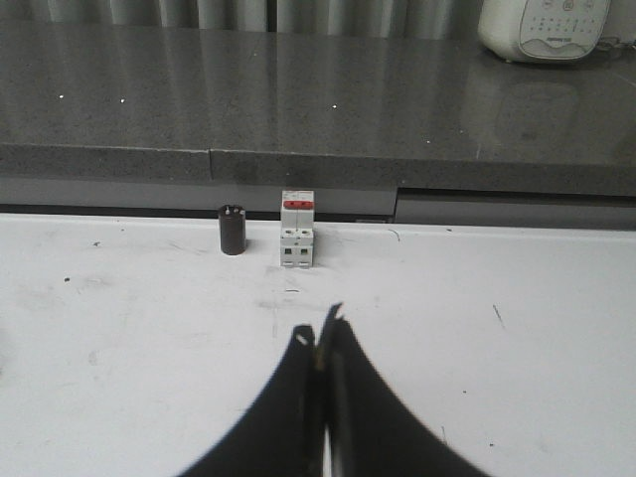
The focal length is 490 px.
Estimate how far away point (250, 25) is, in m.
1.101
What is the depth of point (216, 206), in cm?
61.4
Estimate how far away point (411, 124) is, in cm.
65.3
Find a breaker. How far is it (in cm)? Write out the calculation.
Location: (296, 208)
Edge pixels: (297, 191), (297, 266)
Size in the image = 266 - 191 = 75 px
Physical size ~ 8.3 cm
Distance from the camera = focal length * physical size / size in the image = 490 * 8.3 / 75 = 54.2 cm
